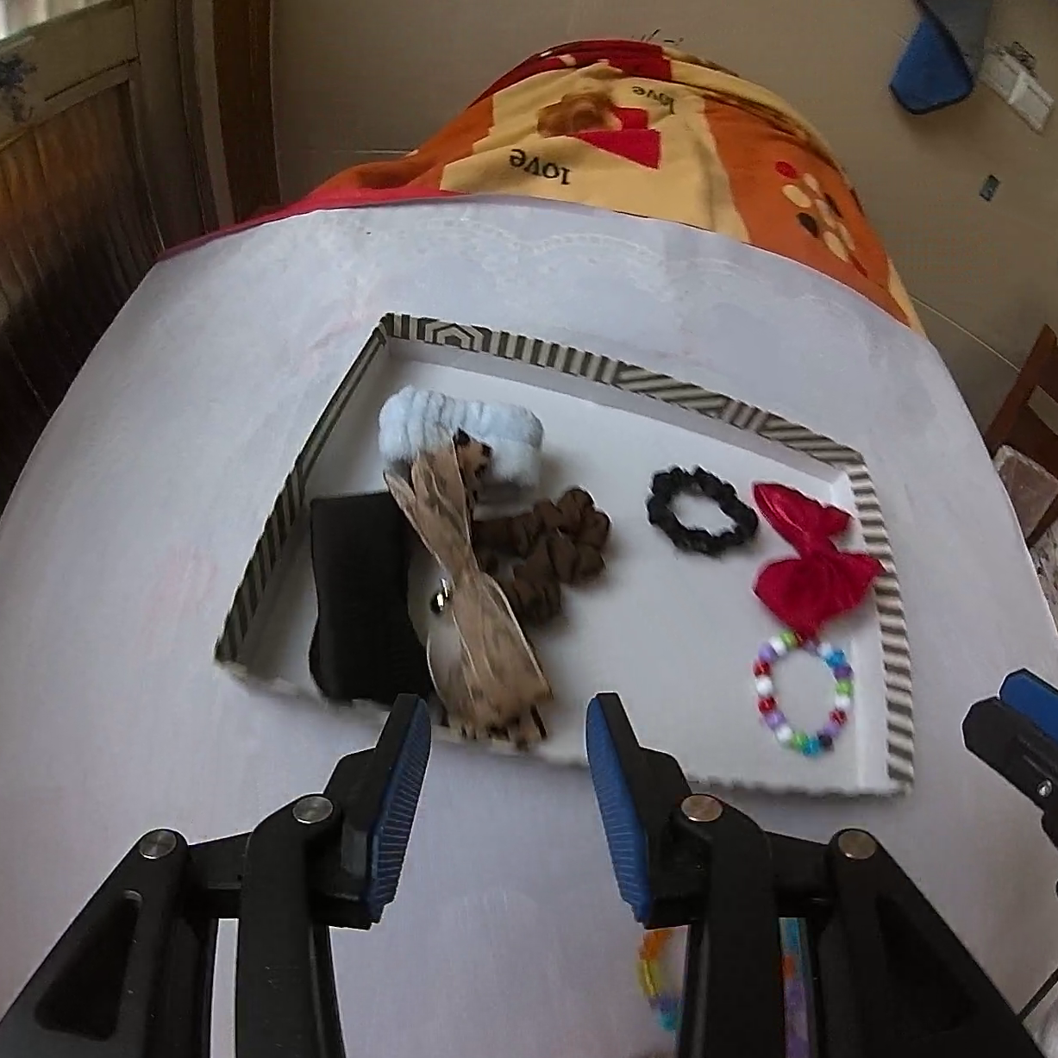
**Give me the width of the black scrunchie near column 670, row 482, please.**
2.4 inches.

